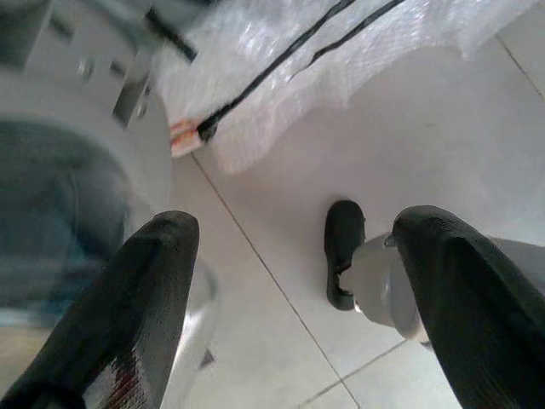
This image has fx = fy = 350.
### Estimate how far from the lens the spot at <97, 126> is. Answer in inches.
About 7 inches

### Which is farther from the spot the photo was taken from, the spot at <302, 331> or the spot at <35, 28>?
The spot at <302, 331>

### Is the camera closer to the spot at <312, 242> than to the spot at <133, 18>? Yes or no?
No

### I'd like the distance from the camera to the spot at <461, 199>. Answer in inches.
About 24 inches

